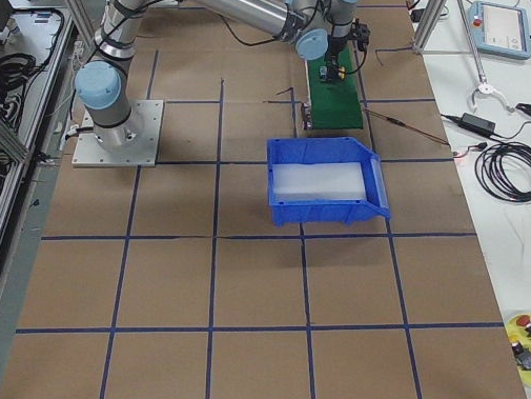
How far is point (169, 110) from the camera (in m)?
1.28
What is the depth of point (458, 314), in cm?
95.5
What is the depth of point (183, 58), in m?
1.40
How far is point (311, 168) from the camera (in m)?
1.14
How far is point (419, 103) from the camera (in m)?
1.29
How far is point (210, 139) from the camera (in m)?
1.23
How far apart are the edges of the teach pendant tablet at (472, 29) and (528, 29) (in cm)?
22.0
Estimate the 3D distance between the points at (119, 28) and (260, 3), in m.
0.40
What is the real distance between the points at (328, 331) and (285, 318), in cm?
10.7
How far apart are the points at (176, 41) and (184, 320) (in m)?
1.00
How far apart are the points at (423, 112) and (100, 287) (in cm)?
110.4
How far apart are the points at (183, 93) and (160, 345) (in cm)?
79.5
